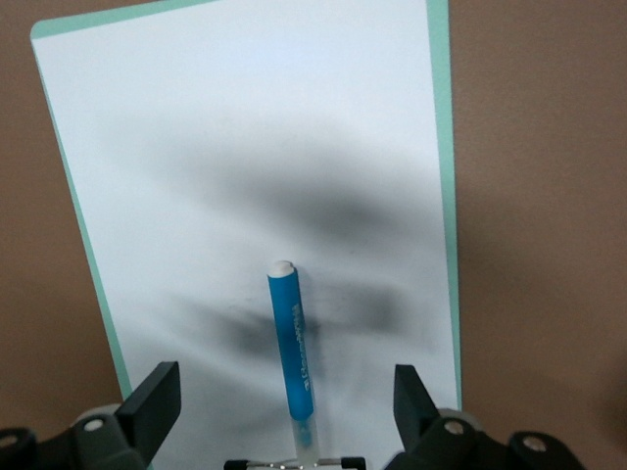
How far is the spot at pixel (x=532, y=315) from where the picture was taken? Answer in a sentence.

In camera coordinates, the spot at pixel (x=532, y=315) has a depth of 21.9 cm.

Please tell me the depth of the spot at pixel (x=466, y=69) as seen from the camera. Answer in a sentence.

The spot at pixel (x=466, y=69) has a depth from the camera of 19.3 cm.

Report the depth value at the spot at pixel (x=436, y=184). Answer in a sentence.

The depth at the spot at pixel (x=436, y=184) is 20.6 cm.

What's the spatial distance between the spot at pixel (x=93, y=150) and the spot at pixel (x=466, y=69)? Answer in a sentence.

The Euclidean distance from the spot at pixel (x=93, y=150) to the spot at pixel (x=466, y=69) measures 21.2 cm.

